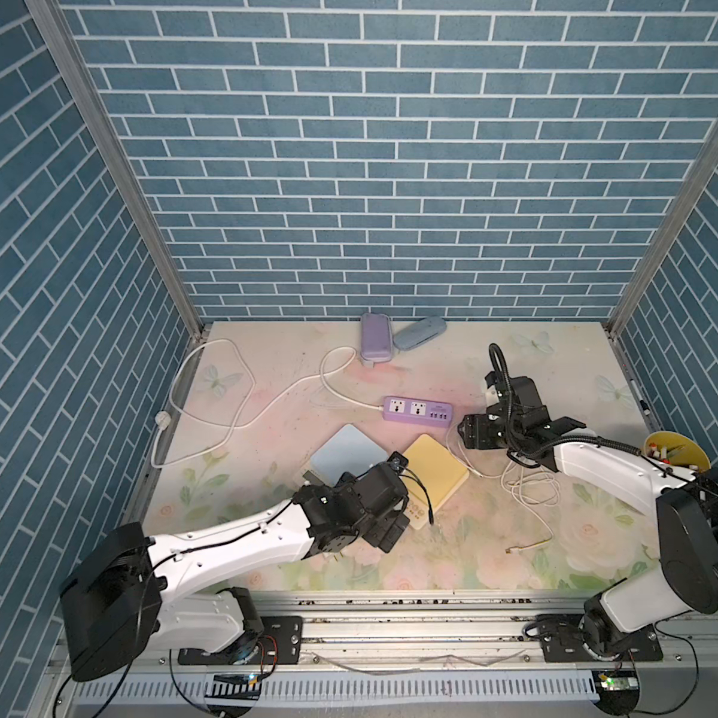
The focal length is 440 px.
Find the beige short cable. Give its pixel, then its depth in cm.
(546, 541), 86.0 cm
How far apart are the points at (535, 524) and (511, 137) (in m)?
0.775
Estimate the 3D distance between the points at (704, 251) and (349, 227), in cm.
77.1
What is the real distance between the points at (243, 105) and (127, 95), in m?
0.210
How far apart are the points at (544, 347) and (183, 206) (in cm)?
96.4
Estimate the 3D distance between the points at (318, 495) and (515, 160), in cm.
76.8
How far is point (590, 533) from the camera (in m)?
0.875
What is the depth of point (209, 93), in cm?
81.4
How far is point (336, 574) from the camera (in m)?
0.825
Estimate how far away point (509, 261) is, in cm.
110.7
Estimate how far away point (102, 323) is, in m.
0.872
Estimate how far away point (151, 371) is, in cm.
105.1
